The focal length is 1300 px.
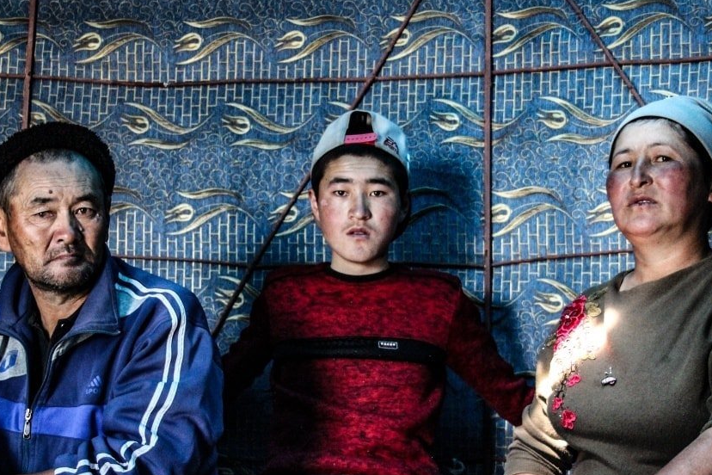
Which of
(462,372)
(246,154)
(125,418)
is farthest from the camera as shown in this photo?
(246,154)

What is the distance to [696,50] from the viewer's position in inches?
124

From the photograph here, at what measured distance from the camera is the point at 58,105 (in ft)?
11.1

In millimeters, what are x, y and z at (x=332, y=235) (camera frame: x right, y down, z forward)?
(-51, -5, 2827)

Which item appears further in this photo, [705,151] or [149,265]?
[149,265]

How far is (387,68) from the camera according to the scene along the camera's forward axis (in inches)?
131

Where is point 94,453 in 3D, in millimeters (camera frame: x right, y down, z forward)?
(-415, 343, 2049)

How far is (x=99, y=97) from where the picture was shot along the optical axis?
3391 mm

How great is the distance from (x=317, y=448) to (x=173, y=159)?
1018 millimetres

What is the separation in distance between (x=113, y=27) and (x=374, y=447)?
143 centimetres

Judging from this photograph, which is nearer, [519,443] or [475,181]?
[519,443]

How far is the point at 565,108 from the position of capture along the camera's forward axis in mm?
3213

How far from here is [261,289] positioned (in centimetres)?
300

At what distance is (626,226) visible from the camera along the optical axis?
2.38 meters

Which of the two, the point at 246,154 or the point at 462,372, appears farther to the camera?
the point at 246,154

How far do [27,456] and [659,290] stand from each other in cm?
113

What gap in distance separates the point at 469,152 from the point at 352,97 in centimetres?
33

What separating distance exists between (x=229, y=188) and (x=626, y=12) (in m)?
1.08

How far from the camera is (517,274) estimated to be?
3.17 m

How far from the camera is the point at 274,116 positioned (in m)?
3.35

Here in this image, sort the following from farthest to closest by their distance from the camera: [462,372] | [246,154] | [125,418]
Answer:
[246,154]
[462,372]
[125,418]

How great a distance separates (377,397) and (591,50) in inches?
42.8

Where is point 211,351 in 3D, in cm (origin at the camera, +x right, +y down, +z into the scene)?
(-25, 19, 222)
